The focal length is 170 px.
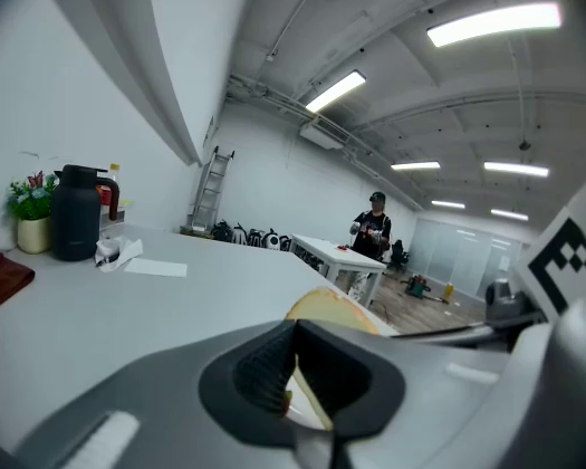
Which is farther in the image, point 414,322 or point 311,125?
point 311,125

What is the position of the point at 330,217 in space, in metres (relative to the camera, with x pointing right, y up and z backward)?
(0.685, 0.314, -2.999)

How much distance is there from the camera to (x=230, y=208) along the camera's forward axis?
2.220 metres

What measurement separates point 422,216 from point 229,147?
4702 mm

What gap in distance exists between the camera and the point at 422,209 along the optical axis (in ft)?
12.227

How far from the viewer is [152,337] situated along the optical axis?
0.126 metres

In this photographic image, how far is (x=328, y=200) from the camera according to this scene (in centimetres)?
292.7

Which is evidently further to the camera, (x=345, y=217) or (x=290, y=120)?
(x=345, y=217)

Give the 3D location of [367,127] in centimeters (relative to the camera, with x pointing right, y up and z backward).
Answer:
(112.3, 160.4, -218.1)

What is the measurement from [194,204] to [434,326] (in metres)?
3.212

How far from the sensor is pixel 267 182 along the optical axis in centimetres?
239.2

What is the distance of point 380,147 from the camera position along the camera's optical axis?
2.905m

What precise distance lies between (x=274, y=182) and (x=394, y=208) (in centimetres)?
309.5

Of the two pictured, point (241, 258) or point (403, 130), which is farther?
point (403, 130)

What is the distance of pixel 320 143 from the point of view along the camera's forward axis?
8.345 ft

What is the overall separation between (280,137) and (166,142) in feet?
6.290

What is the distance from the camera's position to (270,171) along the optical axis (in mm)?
2383
